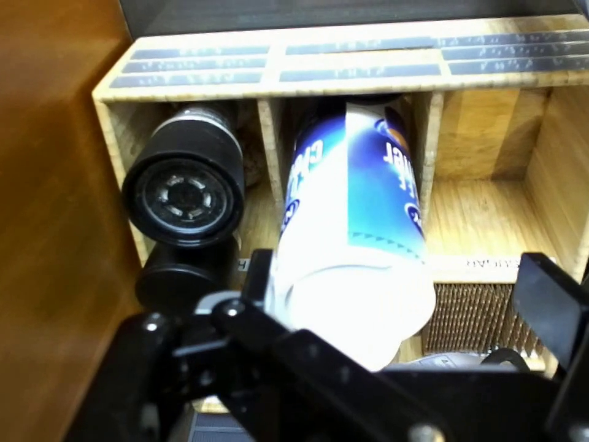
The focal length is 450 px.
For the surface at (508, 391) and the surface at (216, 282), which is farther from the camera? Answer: The surface at (216, 282)
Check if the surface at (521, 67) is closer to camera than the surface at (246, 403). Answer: No
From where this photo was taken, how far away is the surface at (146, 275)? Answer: Approx. 10.4 inches
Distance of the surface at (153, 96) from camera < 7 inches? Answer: No
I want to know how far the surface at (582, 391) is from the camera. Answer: Approx. 3.1 inches
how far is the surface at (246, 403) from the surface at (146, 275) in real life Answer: Approx. 6.8 inches
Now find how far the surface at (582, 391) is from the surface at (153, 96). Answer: Approx. 9.8 inches
